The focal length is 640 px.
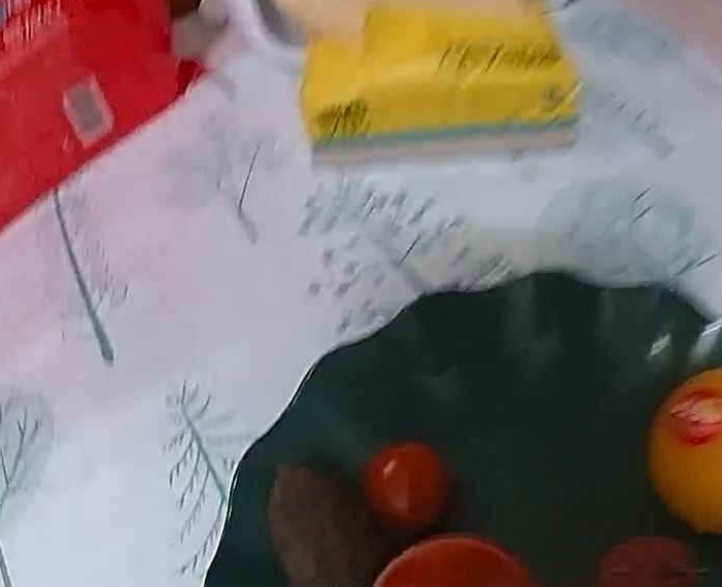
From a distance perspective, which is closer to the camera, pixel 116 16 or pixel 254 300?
pixel 254 300

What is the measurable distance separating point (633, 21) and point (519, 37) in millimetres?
170

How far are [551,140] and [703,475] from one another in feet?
0.648

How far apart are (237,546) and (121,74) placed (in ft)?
0.956

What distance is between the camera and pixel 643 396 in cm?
21.4

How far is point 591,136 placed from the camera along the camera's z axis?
1.051ft

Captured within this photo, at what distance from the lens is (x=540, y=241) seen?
0.279m

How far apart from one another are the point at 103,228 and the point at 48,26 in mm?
122

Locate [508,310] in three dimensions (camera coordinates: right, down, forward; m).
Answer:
(0.054, 0.006, 0.231)

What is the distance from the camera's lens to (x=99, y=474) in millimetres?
244

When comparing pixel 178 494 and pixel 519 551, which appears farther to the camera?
pixel 178 494

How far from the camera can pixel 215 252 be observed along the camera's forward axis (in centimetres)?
30.7

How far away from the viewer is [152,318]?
28.9 centimetres

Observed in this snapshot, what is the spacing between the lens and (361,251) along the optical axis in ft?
0.954

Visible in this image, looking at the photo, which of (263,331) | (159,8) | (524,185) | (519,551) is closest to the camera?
(519,551)

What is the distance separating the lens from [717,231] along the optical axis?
0.888 feet

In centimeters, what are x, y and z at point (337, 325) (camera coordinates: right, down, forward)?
(-1.0, 1.3, 26.7)

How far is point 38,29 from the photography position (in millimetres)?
292

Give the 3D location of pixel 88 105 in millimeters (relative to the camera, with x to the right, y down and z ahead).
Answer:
(-165, -121, 351)

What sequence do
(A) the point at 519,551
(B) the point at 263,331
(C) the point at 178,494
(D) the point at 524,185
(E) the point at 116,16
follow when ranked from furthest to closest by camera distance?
(E) the point at 116,16 → (D) the point at 524,185 → (B) the point at 263,331 → (C) the point at 178,494 → (A) the point at 519,551

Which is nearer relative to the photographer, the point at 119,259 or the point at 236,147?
the point at 119,259

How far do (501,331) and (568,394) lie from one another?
34 millimetres

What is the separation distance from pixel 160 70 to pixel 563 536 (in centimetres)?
35.2
